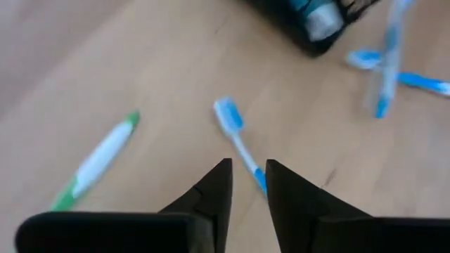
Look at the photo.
Quick check: fingertips to the blue-white toothbrush seen at (239,143), along the approach axis, how far? Tell me briefly. The blue-white toothbrush seen at (239,143): 0.081 metres.
Which way is the green-white toothbrush seen at (98,161), left or right of the gripper jaws? Tell me briefly. Going by the photo, left.
How far is the green-white toothbrush seen at (98,161) in front of your fingers, counting only the gripper's forward direction? Tell me briefly. 0.053 metres from the fingertips.
